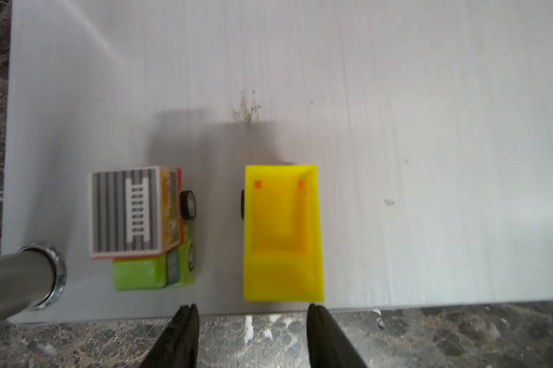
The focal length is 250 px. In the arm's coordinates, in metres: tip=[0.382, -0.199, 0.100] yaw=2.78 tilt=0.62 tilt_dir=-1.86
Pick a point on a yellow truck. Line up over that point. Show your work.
Yellow truck: at (282, 233)
Where the gripper would land: (255, 299)
Gap right in the picture: about 0.011 m
Gap up in the picture: about 0.030 m
Picture right, in the arm's axes = (cos(yaw), sin(yaw)) = (cos(2.78), sin(2.78)) = (-0.935, 0.354)
Picture up, in the arm's axes = (-sin(yaw), cos(yaw)) = (-0.354, -0.935)
Move = gap right * picture right + gap up * picture up = 0.011 * (-0.935, 0.354) + 0.030 * (-0.354, -0.935) = (-0.021, -0.024) m
Goal = tip + move = (0.382, -0.199) + (-0.021, -0.024) = (0.361, -0.223) m
Distance to move = sqrt((-0.021)^2 + (-0.024)^2) = 0.032 m
Lined up before moving (within 0.02 m)? 0.032 >= 0.02, so no
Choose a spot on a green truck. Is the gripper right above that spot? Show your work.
Green truck: at (141, 225)
Where the gripper would land: (255, 299)
Gap right in the picture: about -0.037 m
Gap up in the picture: about 0.032 m
Picture right, in the arm's axes = (cos(yaw), sin(yaw)) = (cos(2.78), sin(2.78)) = (-0.935, 0.354)
Picture up, in the arm's axes = (-sin(yaw), cos(yaw)) = (-0.354, -0.935)
Move = gap right * picture right + gap up * picture up = -0.037 * (-0.935, 0.354) + 0.032 * (-0.354, -0.935) = (0.023, -0.043) m
Goal = tip + move = (0.382, -0.199) + (0.023, -0.043) = (0.405, -0.242) m
Distance to move = sqrt(0.023^2 + (-0.043)^2) = 0.049 m
Lined up (within 0.02 m)? 0.049 >= 0.02, so no
